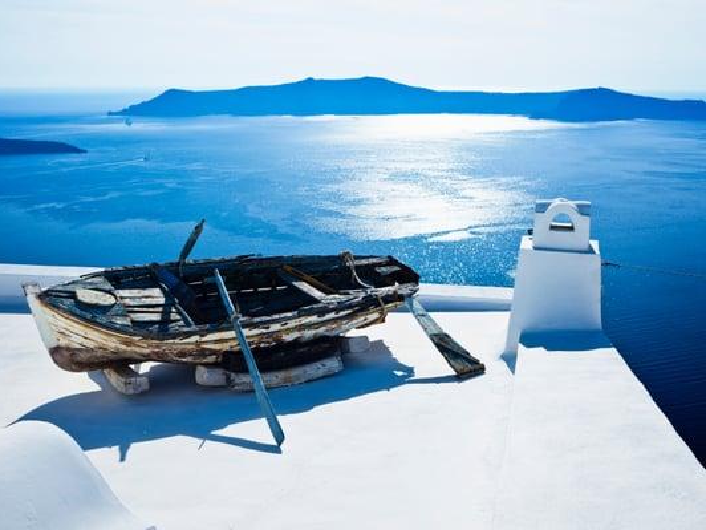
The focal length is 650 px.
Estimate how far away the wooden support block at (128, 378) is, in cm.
536.7
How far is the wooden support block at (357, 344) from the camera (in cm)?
629.7
